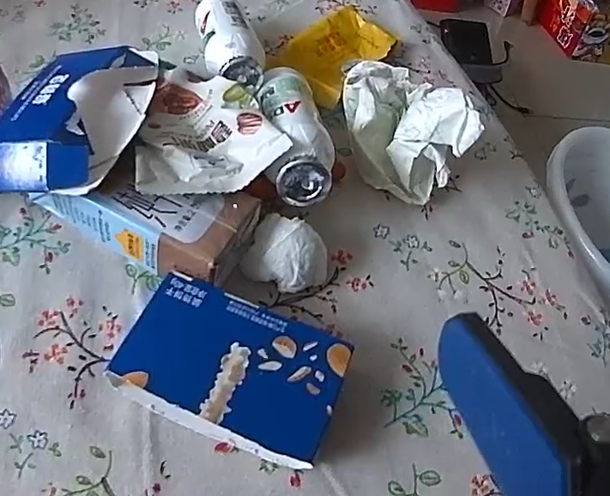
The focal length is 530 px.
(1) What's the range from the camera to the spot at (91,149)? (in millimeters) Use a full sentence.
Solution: Along the camera's viewing axis, the spot at (91,149) is 223 mm out.
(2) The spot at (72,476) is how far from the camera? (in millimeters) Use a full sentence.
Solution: Measured from the camera, the spot at (72,476) is 194 mm away.
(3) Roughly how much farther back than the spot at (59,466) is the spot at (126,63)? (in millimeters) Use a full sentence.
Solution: In this image, the spot at (126,63) is behind the spot at (59,466) by roughly 68 mm.
